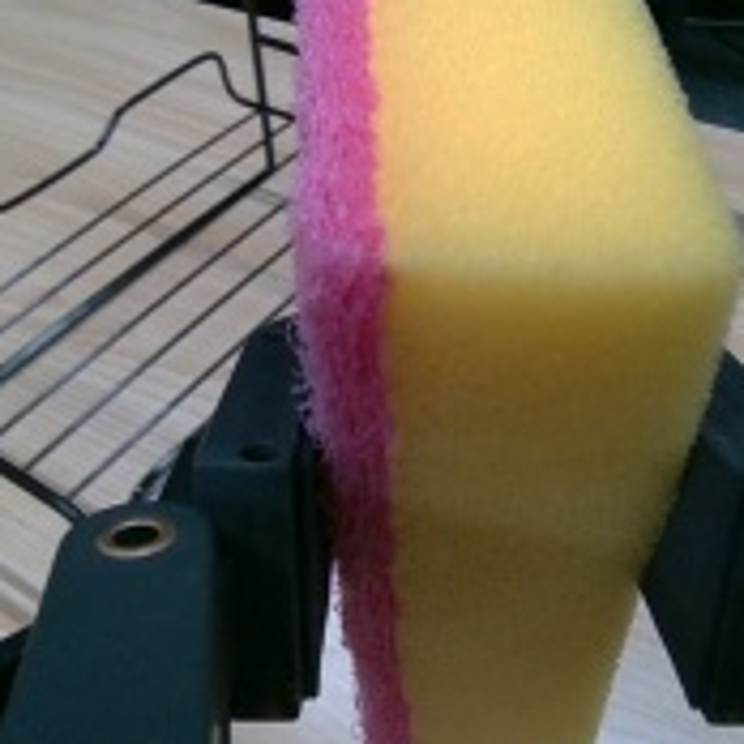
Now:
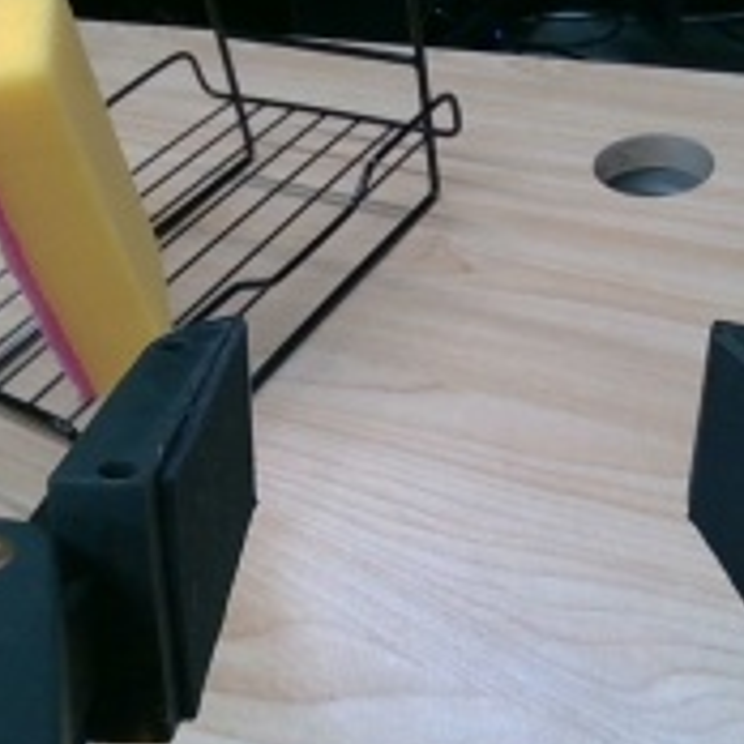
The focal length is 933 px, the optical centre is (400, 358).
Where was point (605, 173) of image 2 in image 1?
hidden
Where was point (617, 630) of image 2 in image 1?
out of view
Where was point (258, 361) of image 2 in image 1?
hidden
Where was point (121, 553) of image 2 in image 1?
on the gripper
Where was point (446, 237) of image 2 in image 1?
hidden
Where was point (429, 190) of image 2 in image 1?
hidden
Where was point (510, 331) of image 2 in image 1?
hidden
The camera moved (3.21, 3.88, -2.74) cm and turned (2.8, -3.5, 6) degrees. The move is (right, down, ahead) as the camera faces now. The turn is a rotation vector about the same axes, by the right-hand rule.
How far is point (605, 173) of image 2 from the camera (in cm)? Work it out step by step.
Match in image 1: hidden, so can't triangulate
Depth ≈ 41.3 cm
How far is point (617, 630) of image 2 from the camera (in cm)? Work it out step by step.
Match in image 1: out of view, so can't triangulate
Depth ≈ 24.1 cm
